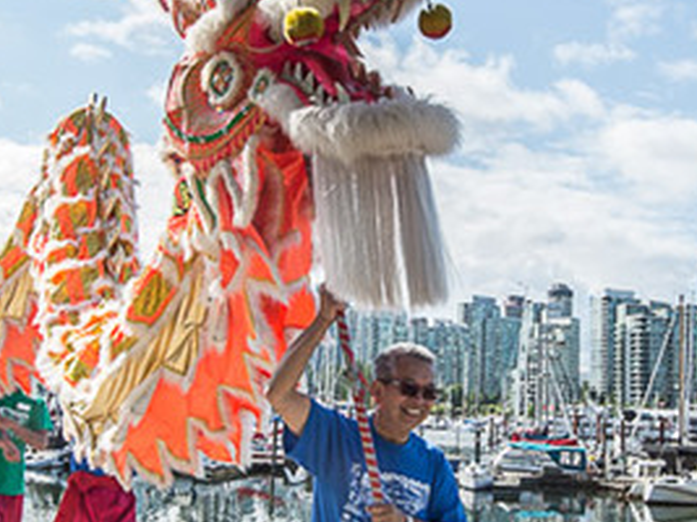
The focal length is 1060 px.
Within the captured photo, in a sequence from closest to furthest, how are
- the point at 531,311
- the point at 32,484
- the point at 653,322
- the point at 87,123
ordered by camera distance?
1. the point at 87,123
2. the point at 32,484
3. the point at 531,311
4. the point at 653,322

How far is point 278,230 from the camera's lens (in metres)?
2.87

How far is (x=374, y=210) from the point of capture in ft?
8.47

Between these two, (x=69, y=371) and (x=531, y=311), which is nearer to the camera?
(x=69, y=371)

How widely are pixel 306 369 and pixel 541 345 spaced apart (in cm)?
5903

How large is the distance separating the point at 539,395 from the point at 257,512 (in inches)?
1612

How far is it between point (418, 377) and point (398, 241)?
18.8 inches

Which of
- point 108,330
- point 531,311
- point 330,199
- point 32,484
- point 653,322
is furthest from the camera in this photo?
point 653,322

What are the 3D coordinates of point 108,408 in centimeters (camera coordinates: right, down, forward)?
(-68, 42, 302)

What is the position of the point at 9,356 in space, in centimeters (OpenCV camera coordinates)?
(-168, 48, 528)

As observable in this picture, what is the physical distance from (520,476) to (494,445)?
62.7ft

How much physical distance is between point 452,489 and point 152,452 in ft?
2.79

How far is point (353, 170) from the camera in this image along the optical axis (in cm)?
260

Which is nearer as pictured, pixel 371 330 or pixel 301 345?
pixel 301 345

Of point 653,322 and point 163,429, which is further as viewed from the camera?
point 653,322

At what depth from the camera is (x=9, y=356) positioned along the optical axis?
208 inches

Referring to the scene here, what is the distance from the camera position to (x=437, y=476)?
291 centimetres

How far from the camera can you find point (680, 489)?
102 feet

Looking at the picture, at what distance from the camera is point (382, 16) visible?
2773 mm

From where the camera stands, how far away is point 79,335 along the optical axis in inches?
139

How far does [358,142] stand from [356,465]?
88 centimetres

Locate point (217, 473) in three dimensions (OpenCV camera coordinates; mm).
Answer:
(-4125, 6751, 33436)

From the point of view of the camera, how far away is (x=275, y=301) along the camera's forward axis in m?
2.86
